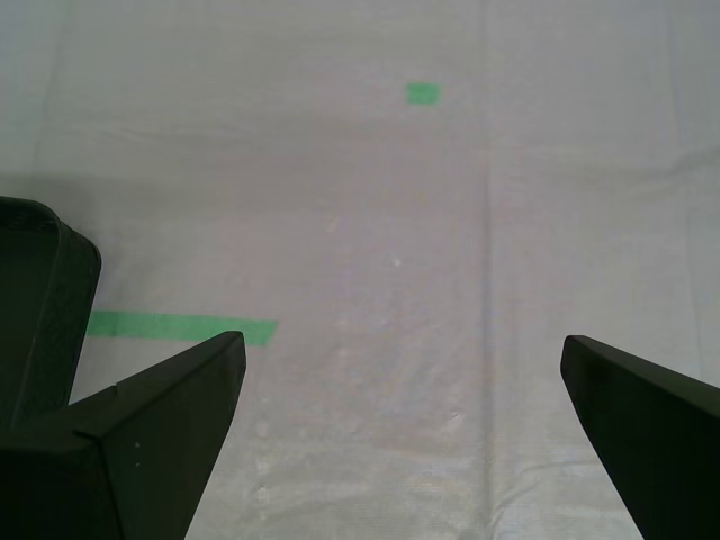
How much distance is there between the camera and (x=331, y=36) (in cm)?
37.8

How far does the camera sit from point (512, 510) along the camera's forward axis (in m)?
0.310

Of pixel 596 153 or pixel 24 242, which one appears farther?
pixel 596 153

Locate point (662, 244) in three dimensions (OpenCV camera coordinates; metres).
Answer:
(0.240, -0.022, 0.352)

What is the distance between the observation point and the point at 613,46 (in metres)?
0.389

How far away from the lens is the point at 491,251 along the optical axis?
0.344 meters

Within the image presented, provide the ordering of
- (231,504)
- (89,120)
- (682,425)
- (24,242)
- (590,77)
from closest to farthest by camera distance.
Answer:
(682,425) < (231,504) < (24,242) < (89,120) < (590,77)

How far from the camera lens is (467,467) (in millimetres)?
314

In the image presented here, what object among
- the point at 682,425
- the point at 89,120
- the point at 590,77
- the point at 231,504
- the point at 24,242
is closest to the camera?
the point at 682,425

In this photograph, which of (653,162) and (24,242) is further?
(653,162)

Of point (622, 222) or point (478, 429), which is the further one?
point (622, 222)

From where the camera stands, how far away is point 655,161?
36.7 cm

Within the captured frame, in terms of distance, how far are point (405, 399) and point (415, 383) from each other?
1.4 cm

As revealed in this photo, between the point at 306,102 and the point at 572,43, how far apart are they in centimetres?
24.4

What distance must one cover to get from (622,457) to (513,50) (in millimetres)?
386

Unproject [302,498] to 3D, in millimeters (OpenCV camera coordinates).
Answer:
(-46, 159, 302)

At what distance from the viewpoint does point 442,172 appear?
1.167 ft

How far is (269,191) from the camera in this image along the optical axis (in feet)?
1.136

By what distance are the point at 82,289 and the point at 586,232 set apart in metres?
0.384

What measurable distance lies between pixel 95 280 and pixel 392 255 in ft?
0.729

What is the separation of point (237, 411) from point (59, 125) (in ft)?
0.895

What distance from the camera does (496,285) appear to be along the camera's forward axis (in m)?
0.339

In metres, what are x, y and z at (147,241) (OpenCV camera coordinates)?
(-0.170, -0.023, 0.334)
